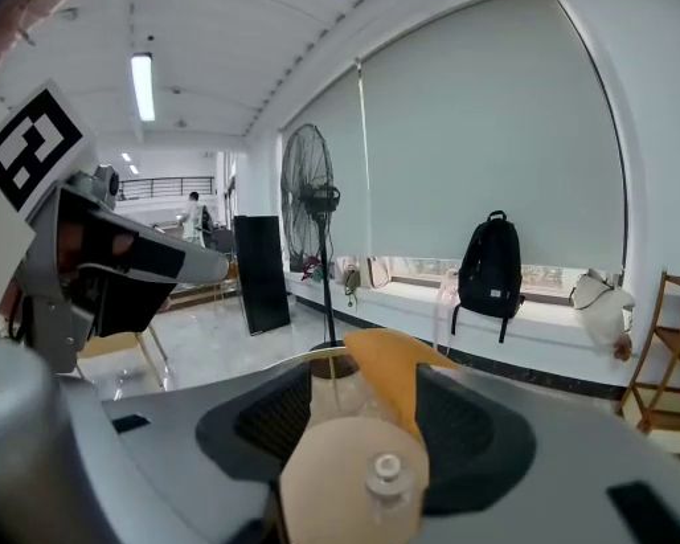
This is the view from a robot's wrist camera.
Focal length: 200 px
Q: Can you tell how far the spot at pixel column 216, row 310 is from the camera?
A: around 236.6 centimetres
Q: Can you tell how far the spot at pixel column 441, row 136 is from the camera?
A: around 98.9 centimetres
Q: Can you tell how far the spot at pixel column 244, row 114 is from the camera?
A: around 237.9 centimetres
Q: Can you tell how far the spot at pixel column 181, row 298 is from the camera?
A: around 256.2 centimetres
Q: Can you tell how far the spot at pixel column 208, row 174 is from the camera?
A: around 613.6 centimetres
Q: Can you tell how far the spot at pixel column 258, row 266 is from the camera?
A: around 162.4 centimetres
